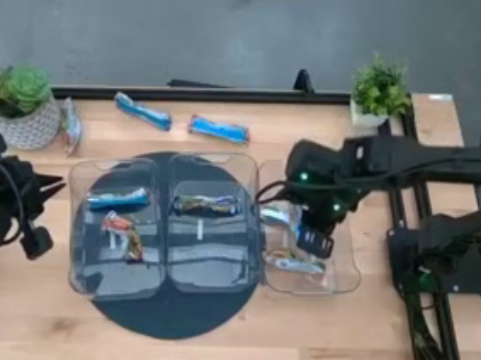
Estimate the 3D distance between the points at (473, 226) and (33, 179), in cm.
67.2
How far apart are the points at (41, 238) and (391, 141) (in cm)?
49.9
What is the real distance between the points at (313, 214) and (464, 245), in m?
0.251
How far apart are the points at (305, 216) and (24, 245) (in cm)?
45.9
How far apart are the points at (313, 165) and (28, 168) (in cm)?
40.6
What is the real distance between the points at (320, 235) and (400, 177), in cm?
17.4
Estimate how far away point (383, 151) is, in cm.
74.6
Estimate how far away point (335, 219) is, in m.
0.892
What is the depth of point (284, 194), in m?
0.878
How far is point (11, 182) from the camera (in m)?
0.694
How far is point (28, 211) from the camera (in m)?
0.746
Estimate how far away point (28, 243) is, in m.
0.743
